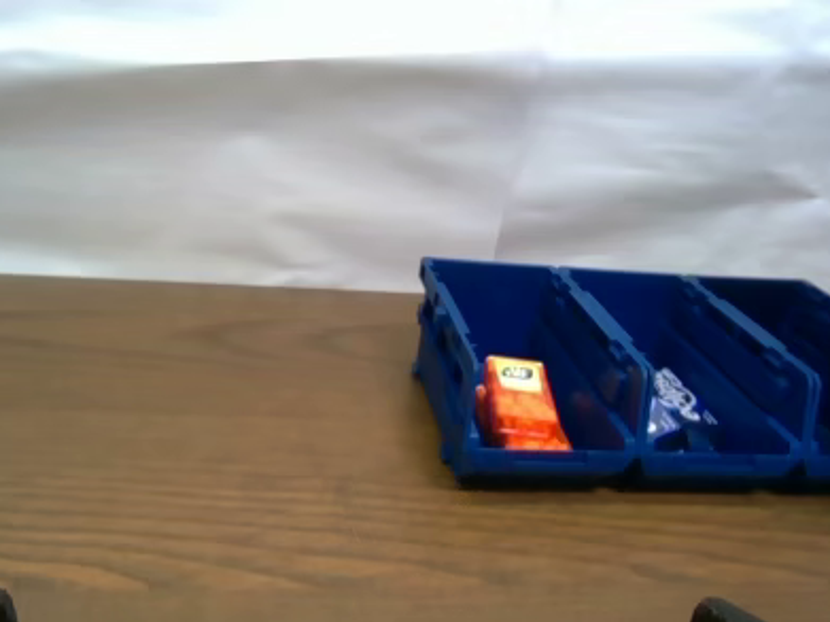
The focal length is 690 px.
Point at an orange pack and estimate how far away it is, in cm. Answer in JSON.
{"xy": [514, 404], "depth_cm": 39.6}
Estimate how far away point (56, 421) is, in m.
0.421
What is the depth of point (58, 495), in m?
0.364
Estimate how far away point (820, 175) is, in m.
0.605
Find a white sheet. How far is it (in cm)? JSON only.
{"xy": [236, 141], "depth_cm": 55.3}
